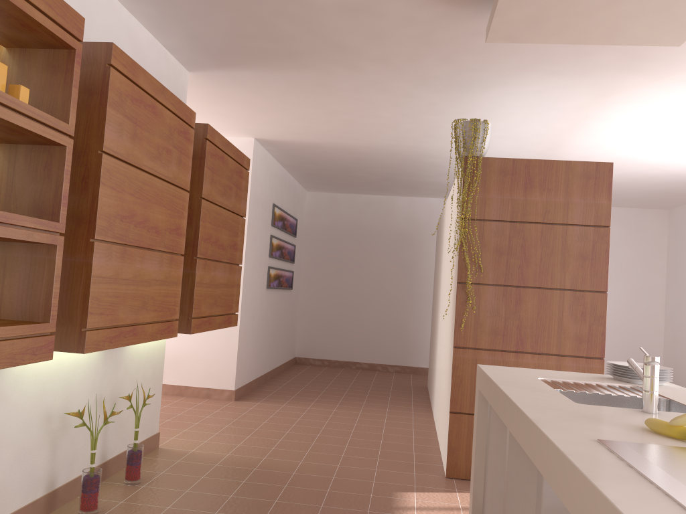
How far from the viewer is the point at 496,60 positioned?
136 inches

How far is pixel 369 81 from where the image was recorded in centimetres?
394

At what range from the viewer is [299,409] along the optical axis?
212 inches

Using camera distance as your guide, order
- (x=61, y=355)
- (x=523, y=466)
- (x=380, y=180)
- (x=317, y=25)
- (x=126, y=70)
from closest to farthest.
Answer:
(x=523, y=466) → (x=126, y=70) → (x=61, y=355) → (x=317, y=25) → (x=380, y=180)

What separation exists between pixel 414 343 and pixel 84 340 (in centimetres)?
650

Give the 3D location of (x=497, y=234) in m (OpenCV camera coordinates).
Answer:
(0.96, -0.14, 3.69)

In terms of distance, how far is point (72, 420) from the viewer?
112 inches

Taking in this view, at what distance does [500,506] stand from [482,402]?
551mm

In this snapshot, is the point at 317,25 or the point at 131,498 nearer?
the point at 131,498

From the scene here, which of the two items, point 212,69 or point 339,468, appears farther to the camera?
point 212,69

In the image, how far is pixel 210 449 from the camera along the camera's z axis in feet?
12.8

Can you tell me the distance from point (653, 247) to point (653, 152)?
11.0 feet

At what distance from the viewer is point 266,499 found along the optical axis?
3.06 meters

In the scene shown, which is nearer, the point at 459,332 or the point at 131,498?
the point at 131,498

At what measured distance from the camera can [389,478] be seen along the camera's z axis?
3547mm

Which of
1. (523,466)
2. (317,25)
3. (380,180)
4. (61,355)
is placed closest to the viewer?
(523,466)

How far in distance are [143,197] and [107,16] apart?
3.33ft

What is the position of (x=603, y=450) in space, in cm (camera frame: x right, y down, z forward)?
(56, 42, 128)

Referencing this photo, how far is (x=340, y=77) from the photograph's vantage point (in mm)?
3916

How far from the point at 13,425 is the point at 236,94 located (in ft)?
9.21

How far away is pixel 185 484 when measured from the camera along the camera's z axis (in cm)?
321

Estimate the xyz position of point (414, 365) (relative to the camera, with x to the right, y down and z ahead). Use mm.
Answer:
(1002, 1528, 8341)

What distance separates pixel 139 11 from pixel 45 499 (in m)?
2.44
